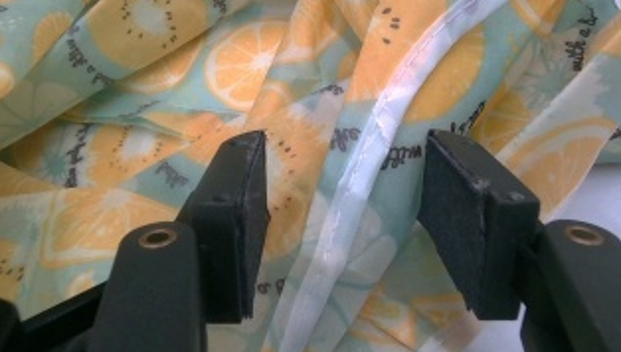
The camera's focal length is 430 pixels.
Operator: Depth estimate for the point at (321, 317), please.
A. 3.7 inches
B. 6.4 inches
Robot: A.
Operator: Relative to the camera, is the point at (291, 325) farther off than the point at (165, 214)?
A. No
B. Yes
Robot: A.
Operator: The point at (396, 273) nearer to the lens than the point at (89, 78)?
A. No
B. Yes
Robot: B.
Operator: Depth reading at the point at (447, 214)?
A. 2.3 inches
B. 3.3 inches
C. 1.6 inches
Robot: B.
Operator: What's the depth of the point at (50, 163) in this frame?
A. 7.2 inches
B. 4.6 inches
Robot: A.
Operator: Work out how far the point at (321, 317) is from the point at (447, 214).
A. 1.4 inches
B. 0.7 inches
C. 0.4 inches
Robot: A.
